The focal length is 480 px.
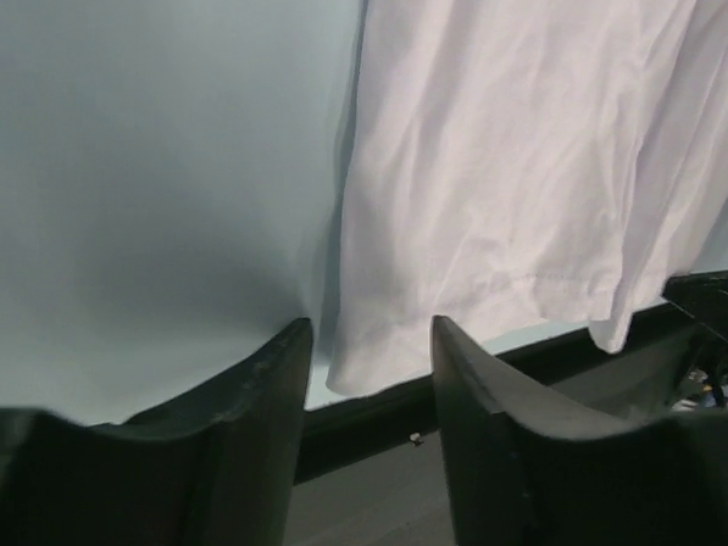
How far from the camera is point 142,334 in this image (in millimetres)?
115

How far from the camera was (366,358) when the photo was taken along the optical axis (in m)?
0.145

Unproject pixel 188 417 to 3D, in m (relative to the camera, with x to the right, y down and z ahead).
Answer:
(-0.027, 0.022, 0.074)

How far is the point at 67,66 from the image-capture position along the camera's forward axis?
0.272 feet

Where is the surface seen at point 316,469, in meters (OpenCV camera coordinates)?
(-0.017, 0.072, 0.176)

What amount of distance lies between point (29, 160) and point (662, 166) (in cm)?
21.7

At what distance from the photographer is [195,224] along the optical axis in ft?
0.357

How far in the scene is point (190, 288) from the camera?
116mm

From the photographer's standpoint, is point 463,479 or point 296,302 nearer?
point 463,479

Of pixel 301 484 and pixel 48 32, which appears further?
pixel 301 484

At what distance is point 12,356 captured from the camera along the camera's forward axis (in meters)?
0.102

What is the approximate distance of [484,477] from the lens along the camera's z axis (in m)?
0.080

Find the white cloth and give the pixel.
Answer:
(515,157)

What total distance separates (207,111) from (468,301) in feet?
0.351

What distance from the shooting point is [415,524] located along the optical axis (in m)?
0.238

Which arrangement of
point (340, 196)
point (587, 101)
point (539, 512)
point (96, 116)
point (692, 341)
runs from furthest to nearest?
point (692, 341) > point (587, 101) > point (340, 196) > point (96, 116) > point (539, 512)

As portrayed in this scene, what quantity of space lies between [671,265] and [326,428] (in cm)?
22.9

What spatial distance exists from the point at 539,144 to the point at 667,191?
85 mm
